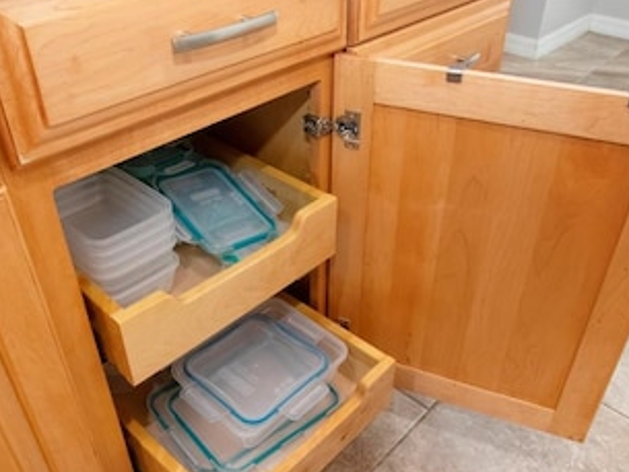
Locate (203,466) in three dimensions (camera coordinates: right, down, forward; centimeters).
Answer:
(-15, 32, 82)

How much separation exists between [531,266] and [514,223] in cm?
7

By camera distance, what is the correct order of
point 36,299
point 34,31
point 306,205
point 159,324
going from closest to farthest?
1. point 34,31
2. point 36,299
3. point 159,324
4. point 306,205

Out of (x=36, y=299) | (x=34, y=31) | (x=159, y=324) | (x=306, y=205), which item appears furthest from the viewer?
(x=306, y=205)

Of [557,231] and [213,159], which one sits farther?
[213,159]

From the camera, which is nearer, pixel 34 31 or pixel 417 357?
pixel 34 31

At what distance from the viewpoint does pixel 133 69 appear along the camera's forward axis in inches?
21.8

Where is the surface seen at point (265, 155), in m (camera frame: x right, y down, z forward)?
(-0.08, -0.14, 0.98)

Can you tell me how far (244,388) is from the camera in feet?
3.06

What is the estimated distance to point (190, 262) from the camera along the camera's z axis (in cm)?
89

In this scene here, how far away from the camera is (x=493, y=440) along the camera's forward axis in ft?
3.60

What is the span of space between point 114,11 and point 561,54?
2414mm

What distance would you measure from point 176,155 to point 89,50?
1.67ft

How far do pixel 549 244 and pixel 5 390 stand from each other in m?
0.68

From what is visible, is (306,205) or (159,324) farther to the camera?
(306,205)

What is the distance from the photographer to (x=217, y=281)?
0.75m

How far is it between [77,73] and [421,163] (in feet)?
1.53

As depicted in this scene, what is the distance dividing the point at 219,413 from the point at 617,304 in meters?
0.58

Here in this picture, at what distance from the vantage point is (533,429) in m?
1.06

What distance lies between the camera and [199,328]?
75cm

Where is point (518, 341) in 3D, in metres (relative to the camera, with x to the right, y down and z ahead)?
(0.31, 0.16, 0.91)

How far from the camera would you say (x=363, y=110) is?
801mm

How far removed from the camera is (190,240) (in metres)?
0.88
